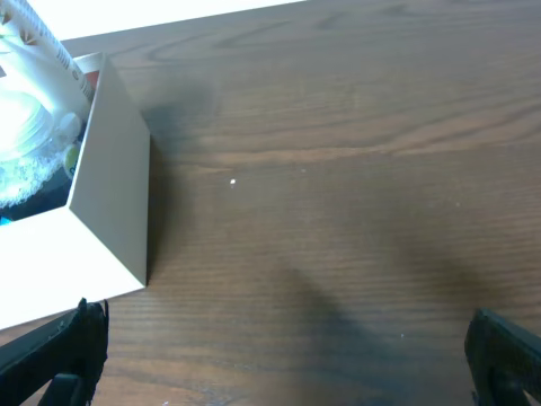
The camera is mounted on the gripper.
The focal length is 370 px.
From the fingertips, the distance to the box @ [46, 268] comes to 19.2 cm.
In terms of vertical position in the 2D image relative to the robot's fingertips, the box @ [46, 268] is further up.
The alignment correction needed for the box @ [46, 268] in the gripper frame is 14.6 cm left and 5.8 cm down.
